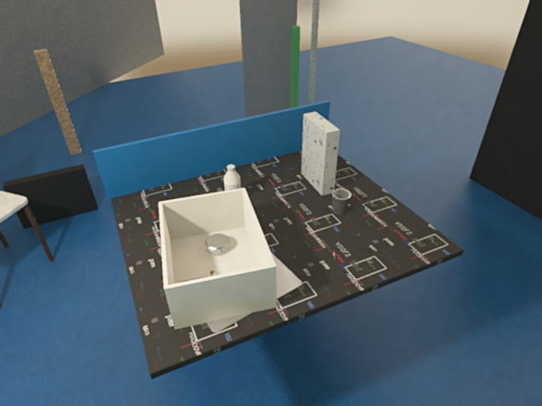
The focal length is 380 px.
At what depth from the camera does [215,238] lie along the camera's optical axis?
133.1 cm

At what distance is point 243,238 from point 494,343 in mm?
1318

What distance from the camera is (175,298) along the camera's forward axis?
39.59 inches

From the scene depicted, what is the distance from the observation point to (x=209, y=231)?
140.6 centimetres

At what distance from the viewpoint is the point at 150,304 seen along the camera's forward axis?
114.9 cm

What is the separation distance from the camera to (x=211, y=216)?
1371mm

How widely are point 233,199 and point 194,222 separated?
164 millimetres

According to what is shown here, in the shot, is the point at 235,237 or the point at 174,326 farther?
the point at 235,237

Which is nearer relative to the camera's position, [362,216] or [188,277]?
[188,277]

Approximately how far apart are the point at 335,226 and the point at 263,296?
0.468m

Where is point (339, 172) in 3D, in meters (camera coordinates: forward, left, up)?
(1.751, -0.306, 0.139)

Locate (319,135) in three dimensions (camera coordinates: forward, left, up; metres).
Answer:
(1.491, -0.186, 0.260)

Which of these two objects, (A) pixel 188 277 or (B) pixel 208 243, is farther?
(B) pixel 208 243

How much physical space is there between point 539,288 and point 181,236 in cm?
190.4

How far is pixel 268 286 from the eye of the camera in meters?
1.076

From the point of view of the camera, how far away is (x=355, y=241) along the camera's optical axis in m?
1.370

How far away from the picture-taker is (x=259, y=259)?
4.038ft

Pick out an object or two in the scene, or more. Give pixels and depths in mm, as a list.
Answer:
- box (319, 152): 1526 mm
- cup (340, 200): 1443 mm
- can (218, 244): 1310 mm
